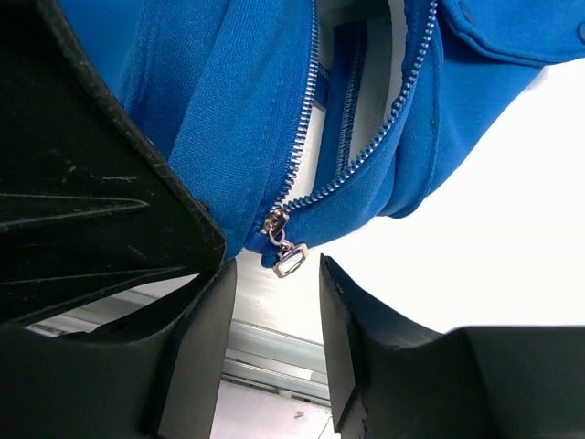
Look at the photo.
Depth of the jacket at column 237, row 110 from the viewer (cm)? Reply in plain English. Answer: Maybe 11.3 centimeters.
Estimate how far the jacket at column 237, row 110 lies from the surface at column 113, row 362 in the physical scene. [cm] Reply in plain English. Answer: It's about 8.5 centimeters.
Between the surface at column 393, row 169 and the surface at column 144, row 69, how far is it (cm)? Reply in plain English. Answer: I'd say 10.7 centimeters.
